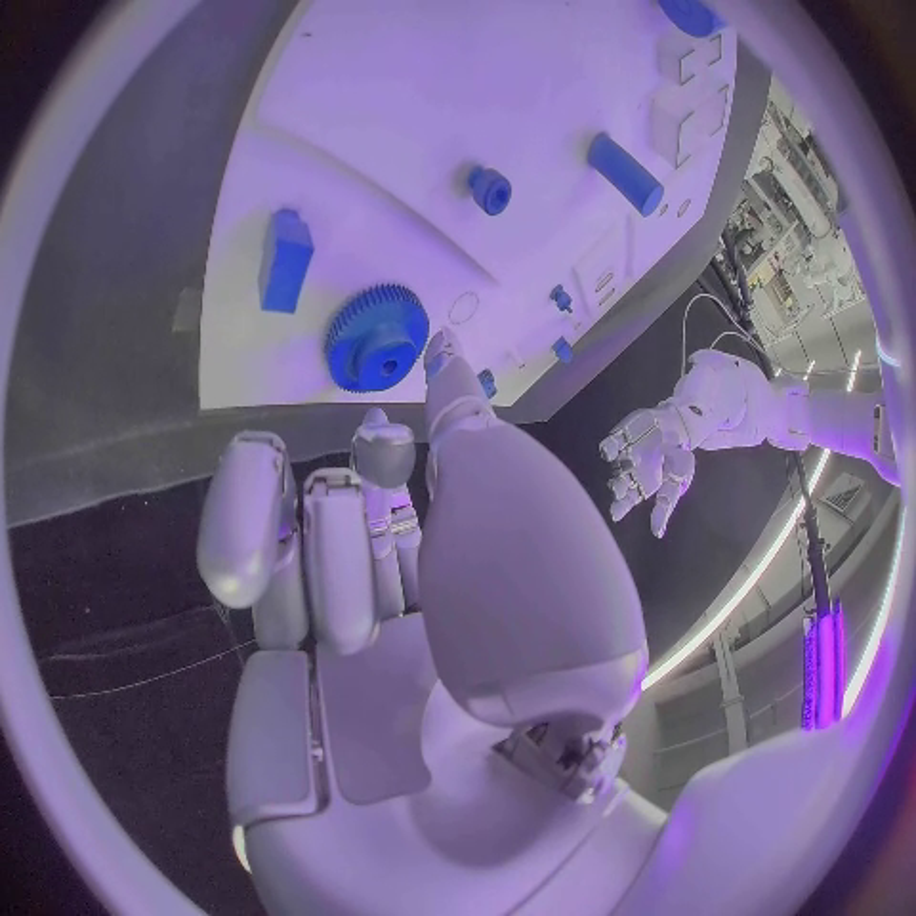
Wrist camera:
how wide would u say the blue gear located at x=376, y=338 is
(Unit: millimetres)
57
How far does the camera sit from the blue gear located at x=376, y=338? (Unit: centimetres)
11.9
